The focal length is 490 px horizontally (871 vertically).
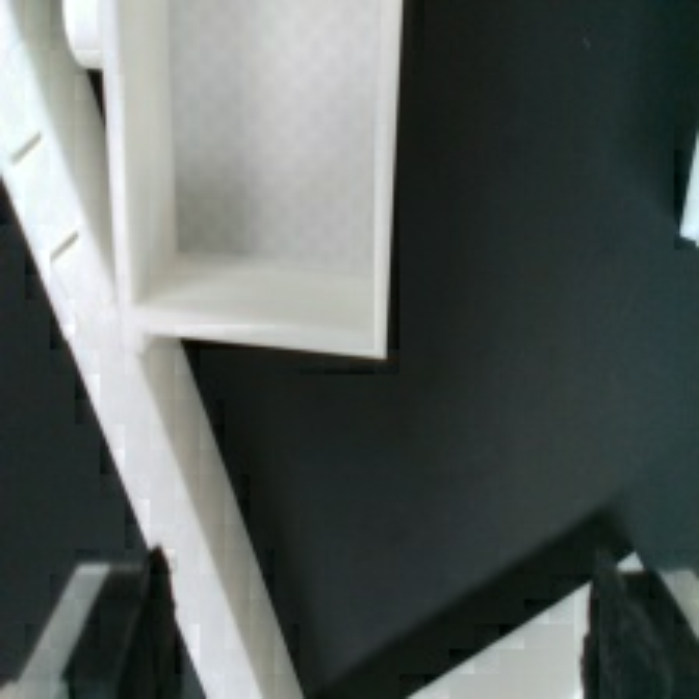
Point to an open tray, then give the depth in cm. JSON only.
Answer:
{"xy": [266, 157], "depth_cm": 18.2}

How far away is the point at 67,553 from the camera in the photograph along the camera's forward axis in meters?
0.217

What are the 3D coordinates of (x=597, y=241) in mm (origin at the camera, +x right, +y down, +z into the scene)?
(93, -22, 189)

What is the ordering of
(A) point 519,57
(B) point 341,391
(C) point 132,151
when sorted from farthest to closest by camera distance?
(B) point 341,391 > (A) point 519,57 > (C) point 132,151

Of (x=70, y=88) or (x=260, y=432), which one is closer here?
(x=70, y=88)

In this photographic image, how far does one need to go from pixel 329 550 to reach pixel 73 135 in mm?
132

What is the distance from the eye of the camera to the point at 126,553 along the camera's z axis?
21.6cm

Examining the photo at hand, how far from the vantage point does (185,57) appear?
17.6 cm

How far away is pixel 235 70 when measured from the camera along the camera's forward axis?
17.6cm

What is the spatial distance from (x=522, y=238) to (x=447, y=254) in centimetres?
2.9

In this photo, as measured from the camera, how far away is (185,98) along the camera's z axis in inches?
7.02

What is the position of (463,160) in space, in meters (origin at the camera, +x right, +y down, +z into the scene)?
(0.041, -0.038, 0.184)

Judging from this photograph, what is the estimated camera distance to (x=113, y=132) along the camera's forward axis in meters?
0.144

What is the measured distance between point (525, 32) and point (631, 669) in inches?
5.35

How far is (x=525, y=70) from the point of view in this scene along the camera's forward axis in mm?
177

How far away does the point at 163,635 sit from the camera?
0.084 m

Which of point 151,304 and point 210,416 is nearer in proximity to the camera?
point 151,304

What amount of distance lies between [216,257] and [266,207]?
0.88 inches
